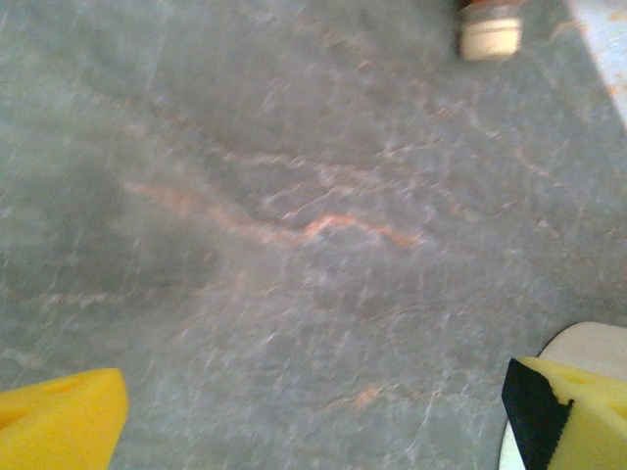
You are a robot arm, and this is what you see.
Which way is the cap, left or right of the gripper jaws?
right

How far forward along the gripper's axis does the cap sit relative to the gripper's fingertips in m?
about 0.192 meters

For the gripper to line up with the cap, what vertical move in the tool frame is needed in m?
0.081 meters up

